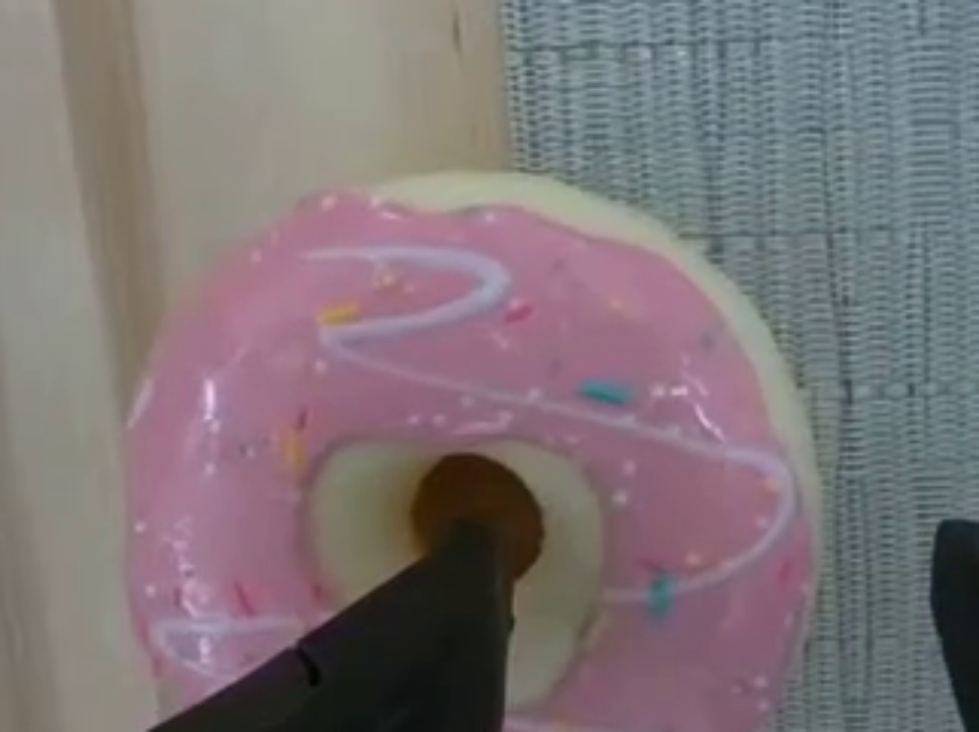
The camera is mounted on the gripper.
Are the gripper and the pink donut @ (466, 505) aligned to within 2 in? Yep.
